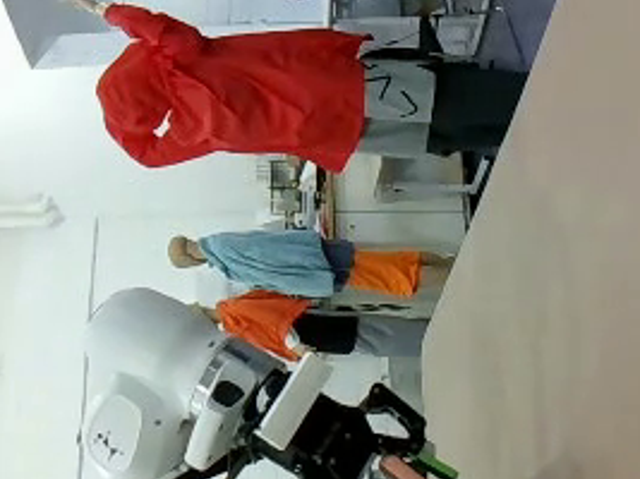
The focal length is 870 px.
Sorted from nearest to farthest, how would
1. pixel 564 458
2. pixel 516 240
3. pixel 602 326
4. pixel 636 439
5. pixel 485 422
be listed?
pixel 636 439 < pixel 602 326 < pixel 564 458 < pixel 516 240 < pixel 485 422

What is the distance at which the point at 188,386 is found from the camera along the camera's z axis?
0.71 m

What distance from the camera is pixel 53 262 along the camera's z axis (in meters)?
5.26

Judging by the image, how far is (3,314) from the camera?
5010 mm

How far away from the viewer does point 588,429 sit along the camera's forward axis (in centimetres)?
60.3

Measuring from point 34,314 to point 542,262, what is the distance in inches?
187.35

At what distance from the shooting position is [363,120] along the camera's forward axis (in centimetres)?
296.1

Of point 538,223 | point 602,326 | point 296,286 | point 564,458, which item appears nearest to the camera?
point 602,326

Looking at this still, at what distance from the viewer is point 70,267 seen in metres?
5.26

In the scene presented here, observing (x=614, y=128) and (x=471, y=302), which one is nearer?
(x=614, y=128)

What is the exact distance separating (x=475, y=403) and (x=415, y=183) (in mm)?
4395

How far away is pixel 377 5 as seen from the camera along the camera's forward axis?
5.43 metres

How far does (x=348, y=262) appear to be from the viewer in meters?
4.99

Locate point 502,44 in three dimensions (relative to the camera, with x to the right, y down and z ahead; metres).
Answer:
(0.971, -1.050, 4.508)

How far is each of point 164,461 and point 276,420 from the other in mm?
134

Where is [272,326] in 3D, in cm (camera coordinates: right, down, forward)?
(-29.0, 52.9, 525.7)

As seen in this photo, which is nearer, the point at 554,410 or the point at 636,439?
the point at 636,439

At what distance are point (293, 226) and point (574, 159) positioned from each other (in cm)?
475.6

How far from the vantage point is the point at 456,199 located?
5360 millimetres

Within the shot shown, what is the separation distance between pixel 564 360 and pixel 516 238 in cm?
17.5

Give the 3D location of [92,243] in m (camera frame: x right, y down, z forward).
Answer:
(-1.443, 0.011, 5.398)

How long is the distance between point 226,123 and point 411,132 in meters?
0.64

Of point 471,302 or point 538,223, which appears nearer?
point 538,223
